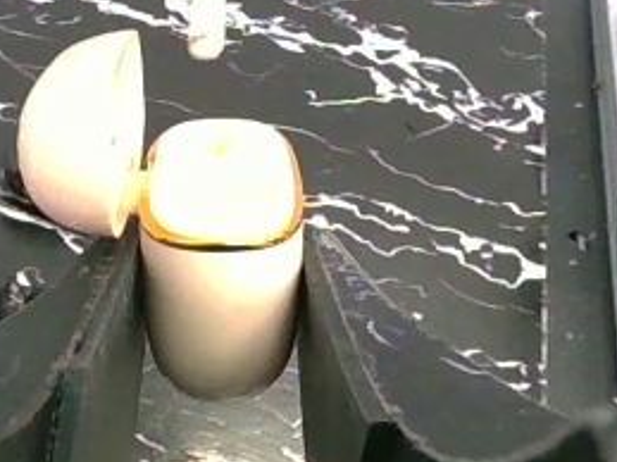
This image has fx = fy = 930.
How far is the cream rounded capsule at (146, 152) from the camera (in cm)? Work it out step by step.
True size ≈ 5.2 cm
Edges: (68, 48), (291, 345)
Size in the image = √((291 − 68)² + (345 − 48)²) = 371 px
Distance from the camera = focal length × true size / size in the image = 930 × 5.2 / 371 = 13.0 cm
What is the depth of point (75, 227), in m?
0.12
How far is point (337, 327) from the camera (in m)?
0.10
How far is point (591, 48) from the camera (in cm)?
56.6
